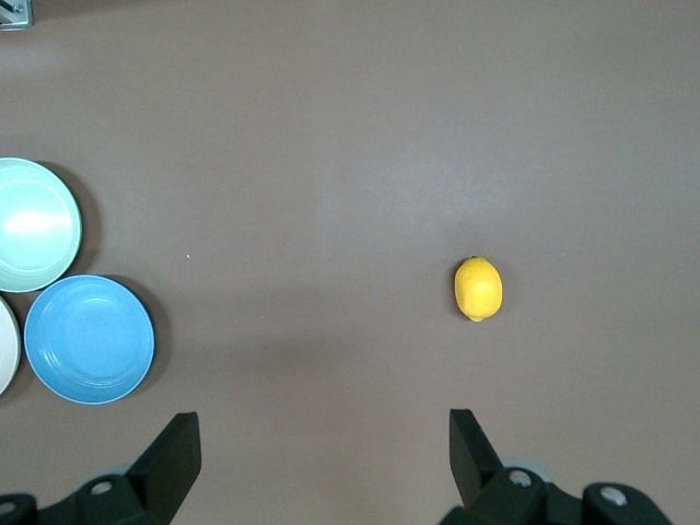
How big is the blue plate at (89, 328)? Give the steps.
Physical size ~ 19.5 cm
Opposite edges: (89, 276), (89, 404)
Size in pixels = 404 - 276 = 128 px
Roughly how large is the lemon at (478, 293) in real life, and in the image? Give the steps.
Physical size ~ 8.9 cm
Opposite edges: (478, 257), (478, 321)
Size in pixels = 321 - 257 = 64 px
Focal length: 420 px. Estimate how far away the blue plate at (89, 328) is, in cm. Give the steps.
Distance = focal length * physical size / size in pixels = 420 * 19.5 / 128 = 64.0 cm
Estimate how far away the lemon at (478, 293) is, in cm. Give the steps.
Distance = focal length * physical size / size in pixels = 420 * 8.9 / 64 = 58.4 cm
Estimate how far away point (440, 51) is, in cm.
60.2
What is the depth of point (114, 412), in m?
0.660
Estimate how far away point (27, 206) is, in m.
0.626
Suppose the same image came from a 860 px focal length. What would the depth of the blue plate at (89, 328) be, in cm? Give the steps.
Distance = focal length * physical size / size in pixels = 860 * 19.5 / 128 = 131.0 cm
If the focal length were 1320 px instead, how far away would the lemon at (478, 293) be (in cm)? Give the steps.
Distance = focal length * physical size / size in pixels = 1320 * 8.9 / 64 = 183.6 cm
